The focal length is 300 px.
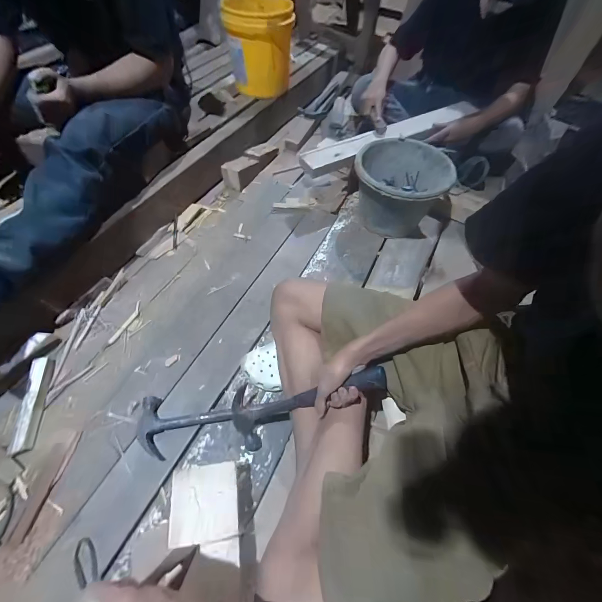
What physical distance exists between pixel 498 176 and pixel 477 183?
150mm

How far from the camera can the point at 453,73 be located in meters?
1.201

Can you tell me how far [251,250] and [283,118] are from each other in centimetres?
67.7

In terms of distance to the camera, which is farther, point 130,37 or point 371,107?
point 371,107

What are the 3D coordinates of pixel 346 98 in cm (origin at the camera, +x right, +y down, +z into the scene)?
(21.2, -94.9, 138.1)

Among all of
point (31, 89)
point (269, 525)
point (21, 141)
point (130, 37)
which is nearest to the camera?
point (269, 525)

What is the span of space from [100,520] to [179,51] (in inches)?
48.01

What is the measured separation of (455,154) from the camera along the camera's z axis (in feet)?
3.462

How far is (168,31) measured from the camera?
2.805 ft

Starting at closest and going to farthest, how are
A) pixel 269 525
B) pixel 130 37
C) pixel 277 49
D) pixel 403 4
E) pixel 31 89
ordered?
pixel 269 525
pixel 31 89
pixel 130 37
pixel 277 49
pixel 403 4

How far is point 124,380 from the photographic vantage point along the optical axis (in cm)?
66.1

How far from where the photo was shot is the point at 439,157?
36.55 inches

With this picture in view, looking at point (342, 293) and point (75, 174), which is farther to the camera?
point (75, 174)

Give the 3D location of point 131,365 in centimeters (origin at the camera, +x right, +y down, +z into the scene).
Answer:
(-39.1, 14.8, 68.4)

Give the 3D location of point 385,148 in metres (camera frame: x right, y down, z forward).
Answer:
(0.259, -0.468, 0.901)

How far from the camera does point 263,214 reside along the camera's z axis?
98.9cm

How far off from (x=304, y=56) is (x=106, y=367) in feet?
5.468

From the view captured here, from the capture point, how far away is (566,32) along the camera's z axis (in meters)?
1.011

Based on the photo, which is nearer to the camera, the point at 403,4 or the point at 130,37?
the point at 130,37

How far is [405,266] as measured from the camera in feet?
2.972

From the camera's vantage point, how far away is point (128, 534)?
504 mm

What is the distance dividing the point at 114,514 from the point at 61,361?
1.189 ft

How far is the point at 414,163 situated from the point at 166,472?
1.047 metres
